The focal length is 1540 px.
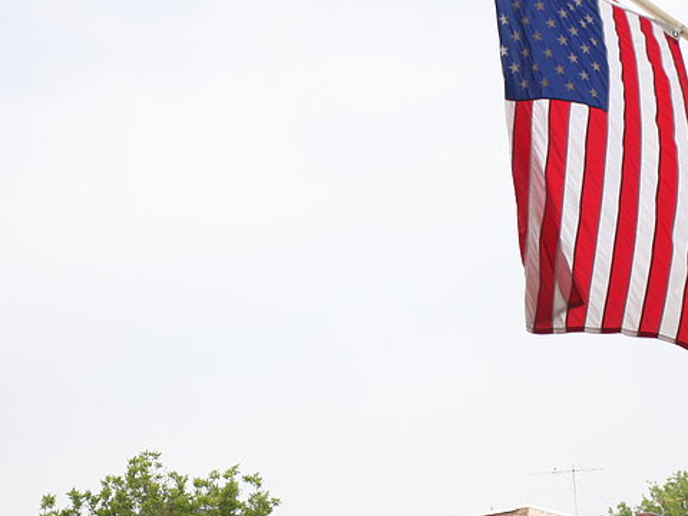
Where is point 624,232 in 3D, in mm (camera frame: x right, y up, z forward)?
(1809, 162, 9923)

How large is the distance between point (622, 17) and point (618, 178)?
3.48ft

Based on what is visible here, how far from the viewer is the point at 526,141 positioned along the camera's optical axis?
969 centimetres

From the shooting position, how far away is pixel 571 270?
31.5 ft

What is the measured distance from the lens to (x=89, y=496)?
29504 mm

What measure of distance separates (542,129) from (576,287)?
1.02 metres

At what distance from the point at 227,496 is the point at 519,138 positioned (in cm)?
2027

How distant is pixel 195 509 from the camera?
29.2m

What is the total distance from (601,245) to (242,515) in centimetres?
2042

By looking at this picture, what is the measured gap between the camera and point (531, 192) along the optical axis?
31.7ft

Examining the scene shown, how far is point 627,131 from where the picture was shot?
1009 centimetres

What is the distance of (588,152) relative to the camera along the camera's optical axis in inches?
391

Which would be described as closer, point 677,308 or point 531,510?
point 677,308

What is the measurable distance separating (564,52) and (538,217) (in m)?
1.10

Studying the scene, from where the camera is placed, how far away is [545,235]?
9.62 m

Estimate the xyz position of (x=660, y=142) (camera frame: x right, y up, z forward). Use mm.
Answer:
(2100, 766, 10224)

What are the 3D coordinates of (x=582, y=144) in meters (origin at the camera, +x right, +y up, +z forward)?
(1.54, 0.73, 9.91)

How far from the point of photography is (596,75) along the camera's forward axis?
9.96m

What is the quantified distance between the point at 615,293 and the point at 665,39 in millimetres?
1748

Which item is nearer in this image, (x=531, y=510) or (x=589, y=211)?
(x=589, y=211)
